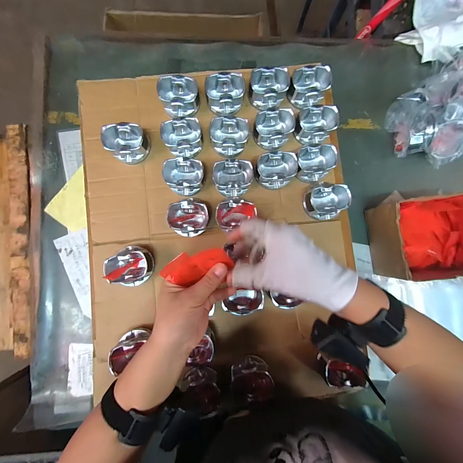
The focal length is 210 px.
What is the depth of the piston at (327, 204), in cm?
39.3
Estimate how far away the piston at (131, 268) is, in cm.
37.1
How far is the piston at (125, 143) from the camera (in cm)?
38.6
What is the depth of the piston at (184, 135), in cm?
39.0
